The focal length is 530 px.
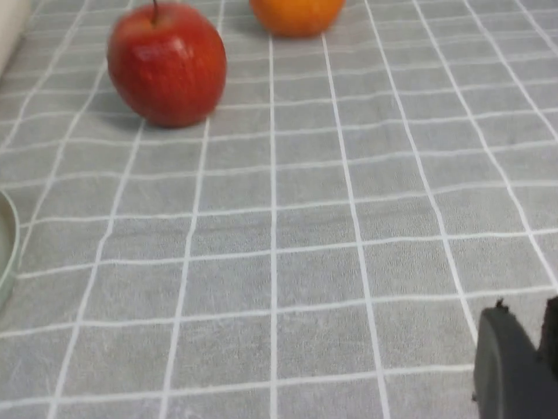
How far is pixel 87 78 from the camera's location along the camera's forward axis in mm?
464

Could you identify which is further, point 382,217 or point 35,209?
point 35,209

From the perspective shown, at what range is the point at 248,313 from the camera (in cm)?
26.7

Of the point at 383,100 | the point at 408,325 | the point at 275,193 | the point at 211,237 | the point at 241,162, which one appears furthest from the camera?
the point at 383,100

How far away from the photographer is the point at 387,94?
0.406 metres

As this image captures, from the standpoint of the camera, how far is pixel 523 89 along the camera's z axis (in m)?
0.392

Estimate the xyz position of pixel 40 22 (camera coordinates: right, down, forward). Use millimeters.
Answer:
(-238, -187, 557)

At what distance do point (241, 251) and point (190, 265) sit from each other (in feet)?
0.094

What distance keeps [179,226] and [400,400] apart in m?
0.164

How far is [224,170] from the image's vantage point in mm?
356

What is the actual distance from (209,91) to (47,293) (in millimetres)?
169

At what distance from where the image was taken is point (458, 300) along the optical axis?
25.8 centimetres

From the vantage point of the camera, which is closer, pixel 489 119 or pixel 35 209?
pixel 35 209

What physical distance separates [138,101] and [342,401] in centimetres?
24.7

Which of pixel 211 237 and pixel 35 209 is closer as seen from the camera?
pixel 211 237

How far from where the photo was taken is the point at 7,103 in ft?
1.453

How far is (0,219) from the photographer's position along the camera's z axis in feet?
1.075

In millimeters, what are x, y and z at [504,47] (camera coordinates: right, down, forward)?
(193, -139, 443)

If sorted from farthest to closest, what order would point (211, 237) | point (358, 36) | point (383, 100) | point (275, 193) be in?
point (358, 36)
point (383, 100)
point (275, 193)
point (211, 237)

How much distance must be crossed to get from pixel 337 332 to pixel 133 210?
154 millimetres

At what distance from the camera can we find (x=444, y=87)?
40.6cm

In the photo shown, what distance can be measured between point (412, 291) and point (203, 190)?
5.93 inches

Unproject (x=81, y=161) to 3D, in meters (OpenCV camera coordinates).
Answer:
(-0.134, -0.033, 0.374)
